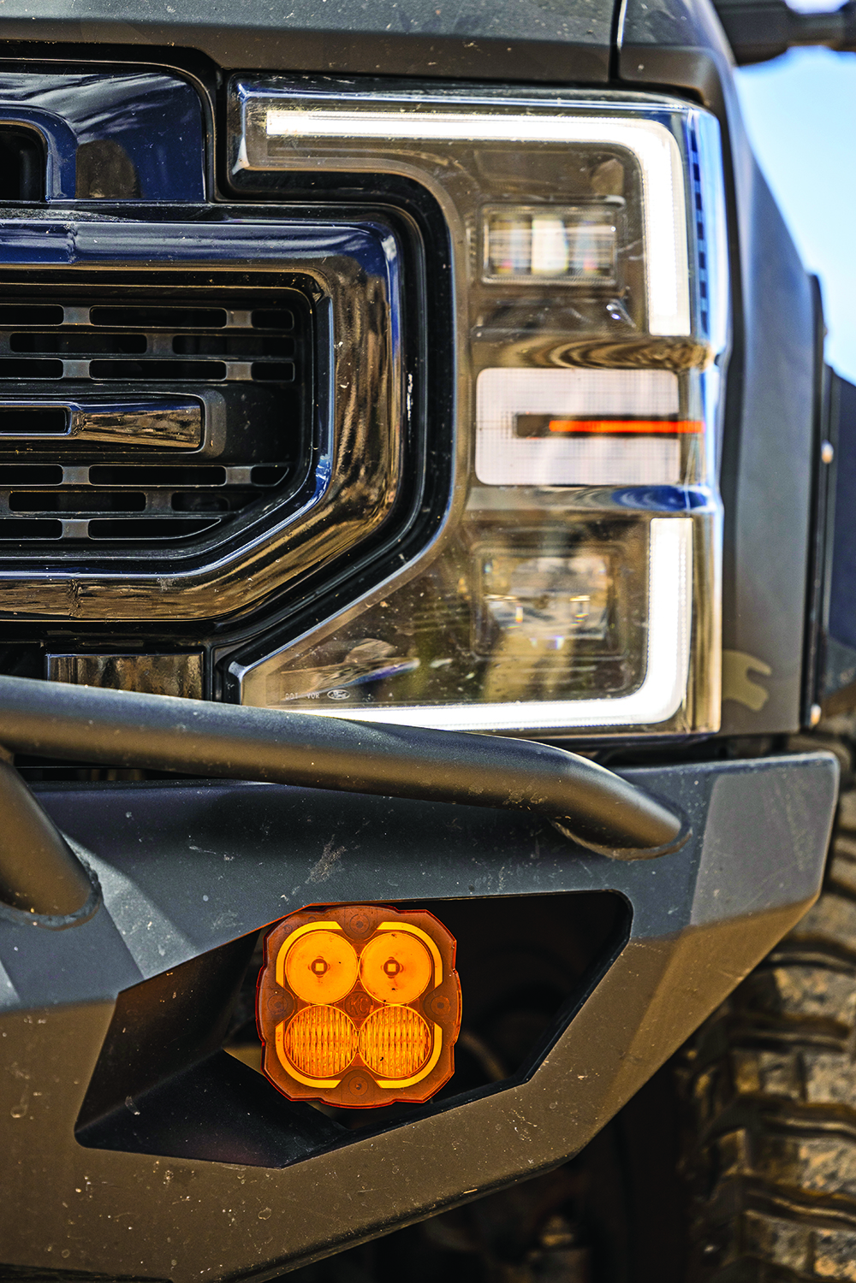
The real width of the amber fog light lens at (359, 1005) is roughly 12.5 cm.
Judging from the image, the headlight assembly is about 41.2 cm long.
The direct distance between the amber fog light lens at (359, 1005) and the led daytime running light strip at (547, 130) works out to 57.0 cm.
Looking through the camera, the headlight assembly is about 110.0 cm away.
